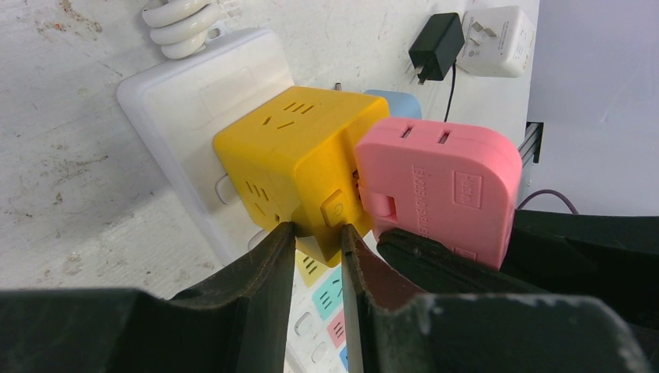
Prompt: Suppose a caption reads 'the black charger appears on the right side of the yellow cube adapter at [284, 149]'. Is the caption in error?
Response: no

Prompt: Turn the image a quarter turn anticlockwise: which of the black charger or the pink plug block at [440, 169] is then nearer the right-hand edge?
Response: the pink plug block

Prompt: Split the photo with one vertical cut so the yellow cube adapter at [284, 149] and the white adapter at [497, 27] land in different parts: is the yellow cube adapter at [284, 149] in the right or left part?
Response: left

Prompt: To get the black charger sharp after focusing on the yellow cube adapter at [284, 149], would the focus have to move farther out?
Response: yes

